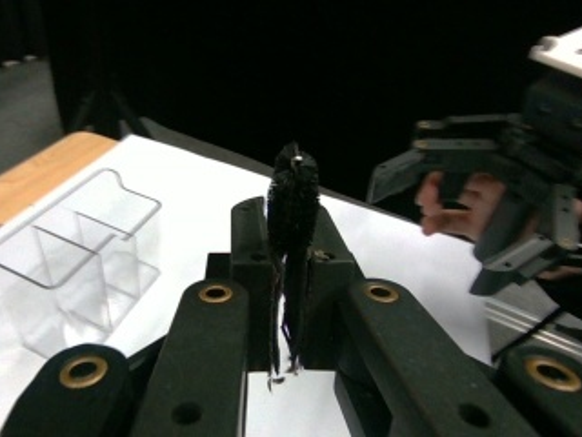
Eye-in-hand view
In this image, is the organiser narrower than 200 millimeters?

yes

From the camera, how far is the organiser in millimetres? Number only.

253

